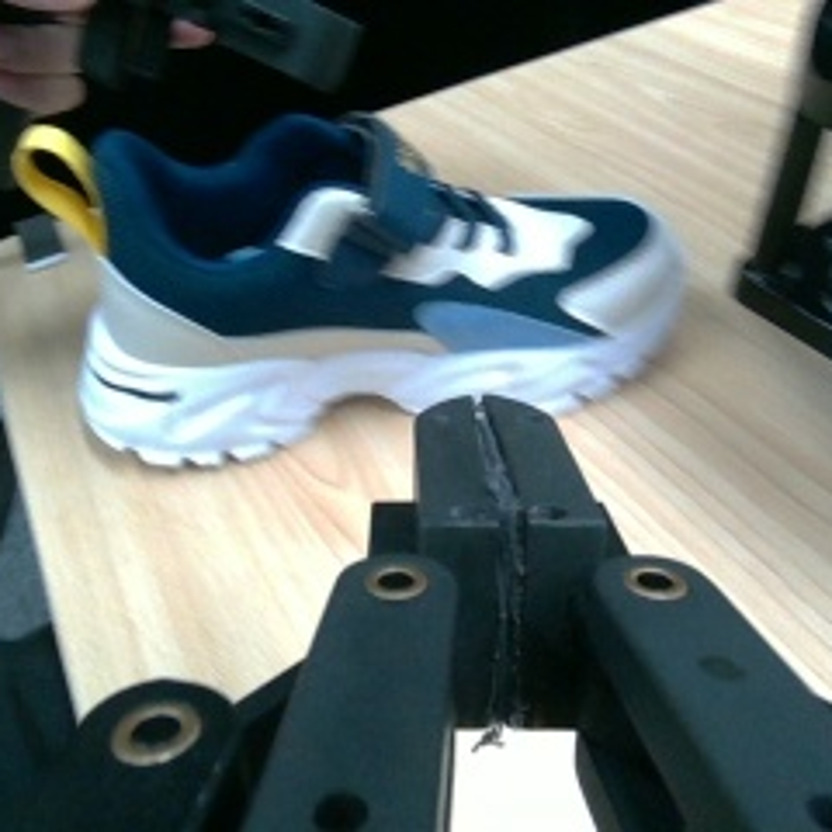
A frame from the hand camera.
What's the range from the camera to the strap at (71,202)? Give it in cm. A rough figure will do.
24

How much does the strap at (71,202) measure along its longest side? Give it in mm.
33

